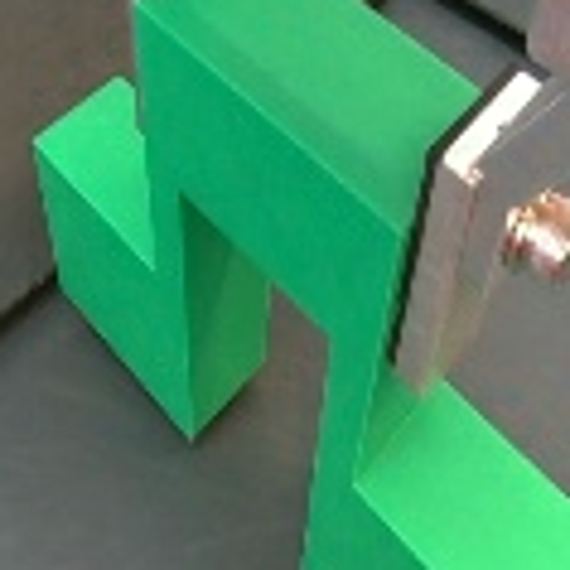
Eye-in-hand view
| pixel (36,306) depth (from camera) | 24.1 centimeters |
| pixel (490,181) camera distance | 11.2 centimeters |
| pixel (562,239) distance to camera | 11.0 centimeters |
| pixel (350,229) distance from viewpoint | 13.2 centimeters |
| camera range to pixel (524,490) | 16.9 centimeters |
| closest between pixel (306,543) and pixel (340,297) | Pixel (340,297) |
